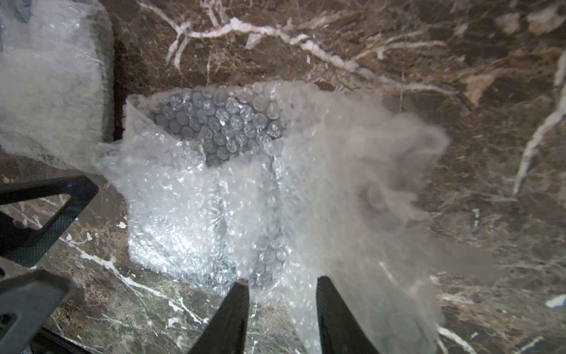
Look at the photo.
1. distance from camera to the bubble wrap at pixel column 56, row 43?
14.6 centimetres
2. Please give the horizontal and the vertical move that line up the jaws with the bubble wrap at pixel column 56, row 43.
Left: 16.8 centimetres, up: 10.4 centimetres
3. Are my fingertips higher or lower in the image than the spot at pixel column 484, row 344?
Higher
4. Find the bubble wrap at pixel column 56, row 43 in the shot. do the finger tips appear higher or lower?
Lower
